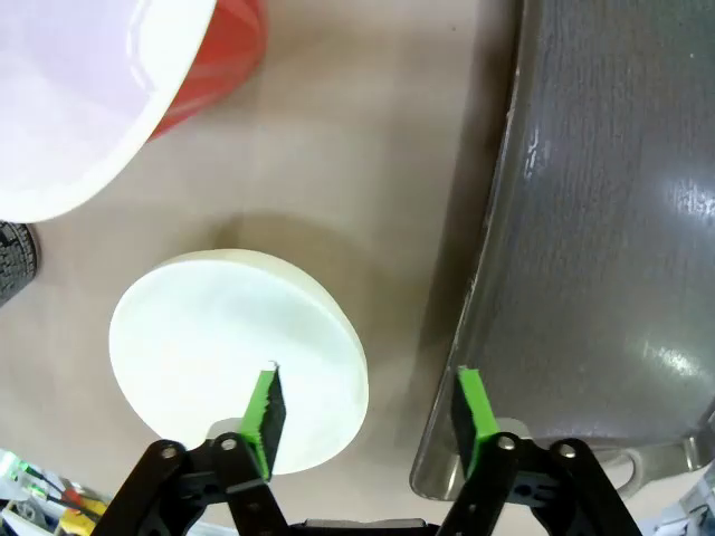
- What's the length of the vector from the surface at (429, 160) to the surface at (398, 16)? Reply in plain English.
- The distance is about 62 mm.
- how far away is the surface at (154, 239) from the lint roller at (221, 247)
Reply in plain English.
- I can't find the lint roller in this picture.
